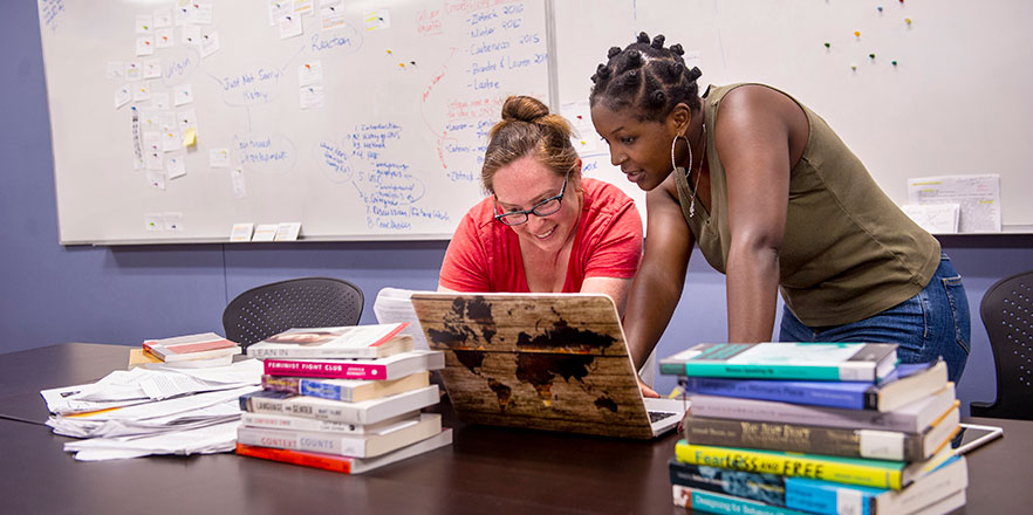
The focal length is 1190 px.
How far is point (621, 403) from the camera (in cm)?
146.0
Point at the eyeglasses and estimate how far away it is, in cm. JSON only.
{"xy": [535, 210], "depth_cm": 193.2}
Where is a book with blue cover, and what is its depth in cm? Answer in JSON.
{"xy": [834, 392], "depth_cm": 114.1}
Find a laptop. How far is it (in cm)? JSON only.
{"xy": [540, 363], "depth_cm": 148.5}
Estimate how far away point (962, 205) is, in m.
2.43
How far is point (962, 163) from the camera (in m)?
2.42
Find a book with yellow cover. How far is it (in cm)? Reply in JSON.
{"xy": [811, 464], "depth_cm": 114.9}
